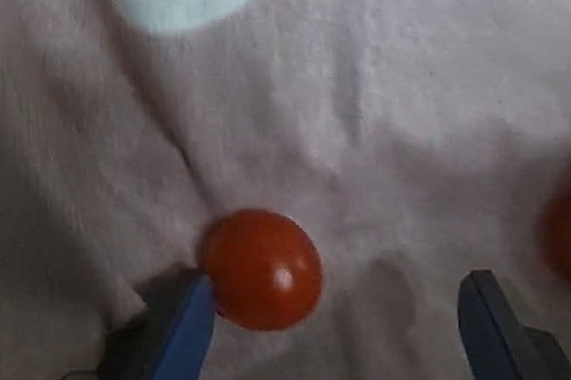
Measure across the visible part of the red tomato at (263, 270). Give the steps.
Actual size ≈ 3.0 cm
Endpoints: (242, 210), (284, 329)
Size in pixels = √((284 − 242)² + (329 − 210)²) = 126 px
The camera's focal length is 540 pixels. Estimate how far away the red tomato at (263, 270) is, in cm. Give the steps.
Depth = focal length × actual size ÷ size in pixels = 540 × 3.0 ÷ 126 = 12.9 cm
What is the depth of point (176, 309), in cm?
9.9
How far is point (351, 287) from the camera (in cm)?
13.9
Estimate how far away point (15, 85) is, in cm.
8.5
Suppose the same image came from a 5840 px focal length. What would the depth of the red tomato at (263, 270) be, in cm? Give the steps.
Depth = focal length × actual size ÷ size in pixels = 5840 × 3.0 ÷ 126 = 139.0 cm
